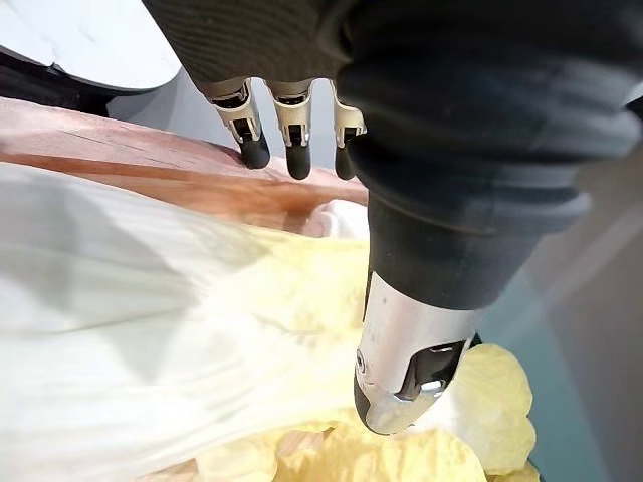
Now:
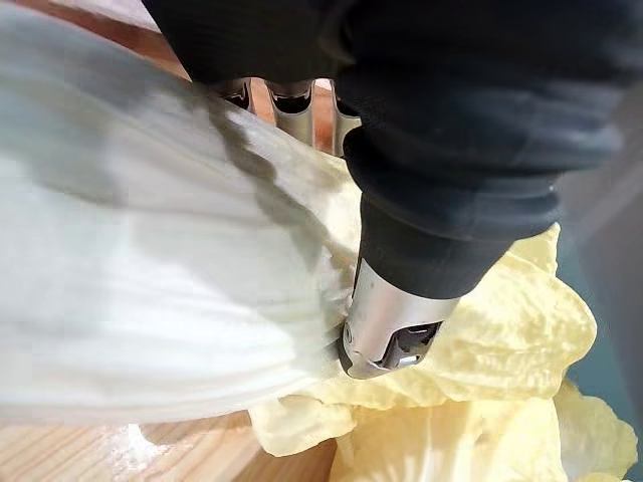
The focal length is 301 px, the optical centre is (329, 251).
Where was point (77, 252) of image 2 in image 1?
out of view
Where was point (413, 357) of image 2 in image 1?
on the gripper
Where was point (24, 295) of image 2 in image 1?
out of view
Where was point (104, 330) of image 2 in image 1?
out of view
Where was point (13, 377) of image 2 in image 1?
out of view
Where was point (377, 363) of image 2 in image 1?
on the gripper
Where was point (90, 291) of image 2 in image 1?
out of view
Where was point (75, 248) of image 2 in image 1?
out of view
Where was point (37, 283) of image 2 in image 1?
out of view
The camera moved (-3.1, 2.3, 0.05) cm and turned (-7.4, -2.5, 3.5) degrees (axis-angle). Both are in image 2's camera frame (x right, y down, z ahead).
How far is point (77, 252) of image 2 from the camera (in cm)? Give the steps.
In image 1: out of view, so can't triangulate
Depth ≈ 10.1 cm
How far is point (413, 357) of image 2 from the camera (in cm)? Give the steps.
In image 1: it moves with the camera, so can't triangulate
Depth ≈ 8.8 cm
